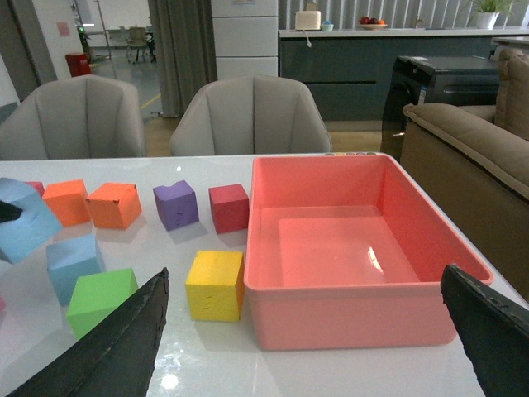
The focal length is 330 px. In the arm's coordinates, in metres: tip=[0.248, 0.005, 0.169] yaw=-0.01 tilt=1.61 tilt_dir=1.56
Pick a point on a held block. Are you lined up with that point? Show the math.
Held block: at (21, 219)
Spot straight below the gripper: below the picture
Offset right in the picture ≈ -0.279 m
Offset up in the picture ≈ 0.229 m
Picture right, in the arm's axes = (cos(yaw), sin(yaw)) = (cos(-0.01), sin(-0.01)) = (1.000, -0.010)
Picture up, in the arm's axes = (-sin(yaw), cos(yaw)) = (0.010, 1.000)
Move = offset right × picture right + offset up × picture up = -0.279 × (1.000, -0.010) + 0.229 × (0.010, 1.000) = (-0.277, 0.232) m
Target = tip + move = (0.248, 0.005) + (-0.277, 0.232) = (-0.029, 0.237) m
Distance to move = √((-0.277)² + 0.232²) = 0.361 m
Lined up (within 0.02 m)? 0.361 ≥ 0.02, so no
